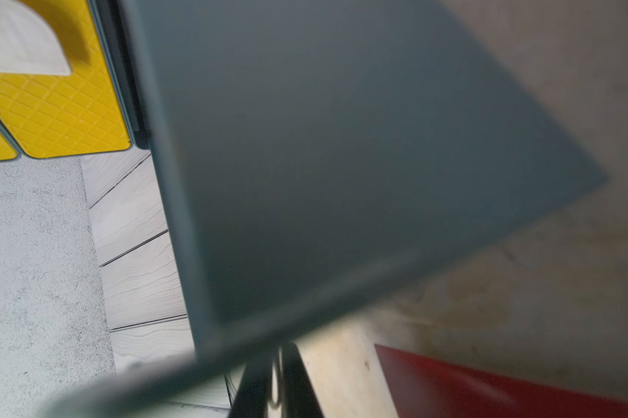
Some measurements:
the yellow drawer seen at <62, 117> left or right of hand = Left.
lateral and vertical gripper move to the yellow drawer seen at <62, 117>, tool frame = Left by 0.158m; up by 0.060m.
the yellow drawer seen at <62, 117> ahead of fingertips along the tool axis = 0.125m.
